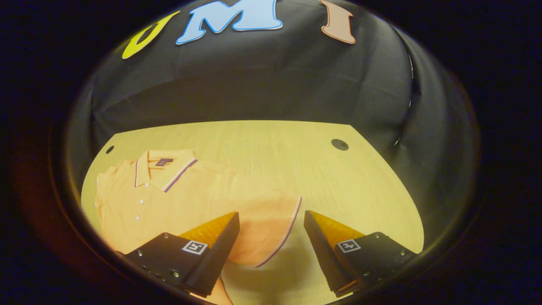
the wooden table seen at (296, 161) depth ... 27 centimetres.
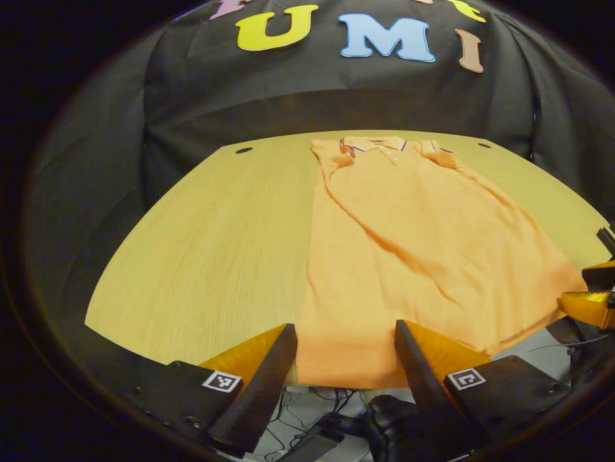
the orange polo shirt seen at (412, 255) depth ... 21 centimetres.
